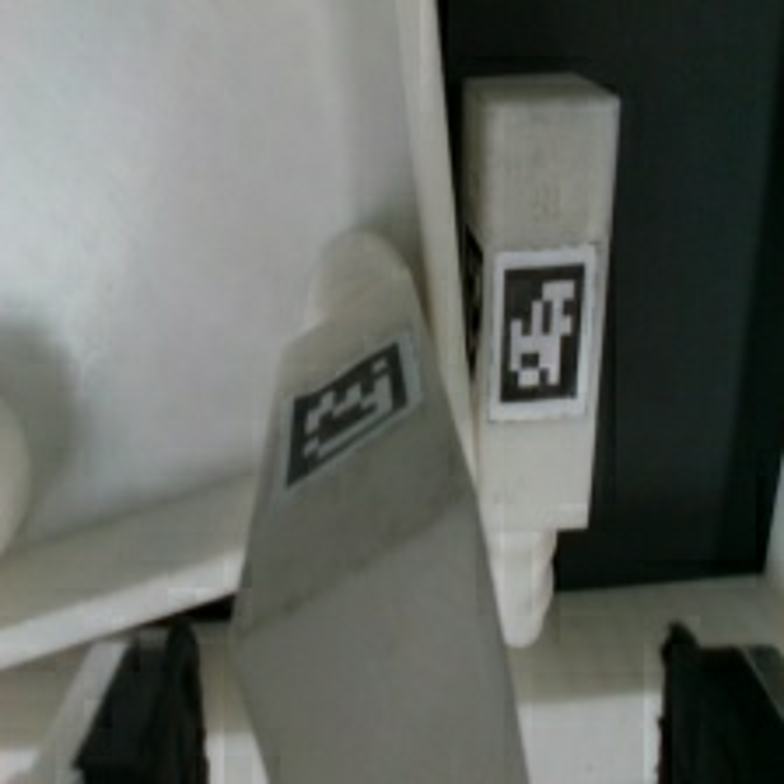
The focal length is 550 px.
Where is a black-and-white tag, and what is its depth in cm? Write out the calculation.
Pixel: (544, 299)
Edges: (496, 330), (590, 334)
Size in the image = √((590 - 496)² + (334 - 330)²) = 94 px
Real size ≈ 2.4 cm
Depth = focal length × real size / size in the image = 550 × 2.4 / 94 = 14.0 cm
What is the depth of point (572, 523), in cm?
14.9
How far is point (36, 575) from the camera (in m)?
0.153
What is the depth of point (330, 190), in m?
0.150
